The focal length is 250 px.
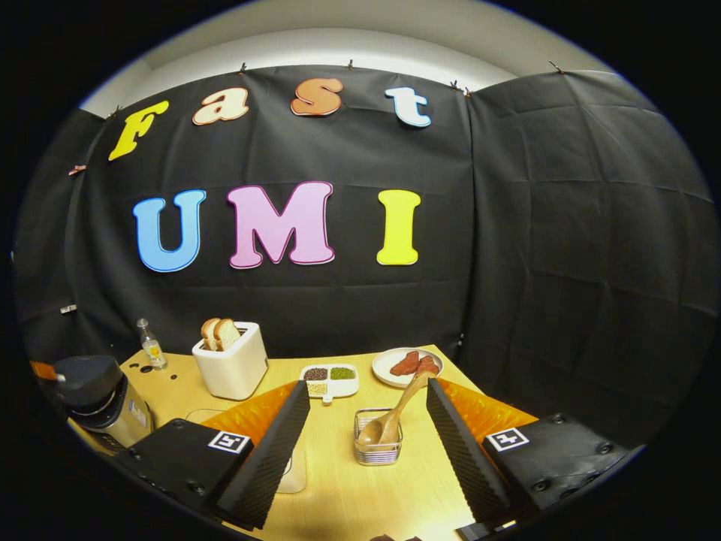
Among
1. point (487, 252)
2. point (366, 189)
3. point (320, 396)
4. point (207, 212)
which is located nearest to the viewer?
point (320, 396)

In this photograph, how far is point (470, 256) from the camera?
3.266 feet

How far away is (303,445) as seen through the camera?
1.100 ft

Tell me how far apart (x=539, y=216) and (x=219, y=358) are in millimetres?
1143

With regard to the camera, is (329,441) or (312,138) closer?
(329,441)

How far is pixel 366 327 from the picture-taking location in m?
0.880

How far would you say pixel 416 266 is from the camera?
917mm

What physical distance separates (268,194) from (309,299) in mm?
428

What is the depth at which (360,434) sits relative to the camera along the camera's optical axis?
31.1 cm

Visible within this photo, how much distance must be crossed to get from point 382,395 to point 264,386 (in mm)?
312

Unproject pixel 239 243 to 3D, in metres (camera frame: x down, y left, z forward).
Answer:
(-0.105, 0.401, 0.723)

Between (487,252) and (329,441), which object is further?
(487,252)

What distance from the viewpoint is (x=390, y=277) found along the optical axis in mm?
889

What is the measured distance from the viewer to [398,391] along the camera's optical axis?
20.50 inches

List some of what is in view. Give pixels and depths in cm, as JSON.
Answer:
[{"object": "chopstick holder", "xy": [377, 447], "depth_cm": 27.2}, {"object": "wooden spoon", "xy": [396, 409], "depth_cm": 32.3}]

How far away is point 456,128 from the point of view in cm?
92.8

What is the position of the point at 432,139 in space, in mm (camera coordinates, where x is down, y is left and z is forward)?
(-667, -314, 896)

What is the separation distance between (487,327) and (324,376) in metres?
0.732
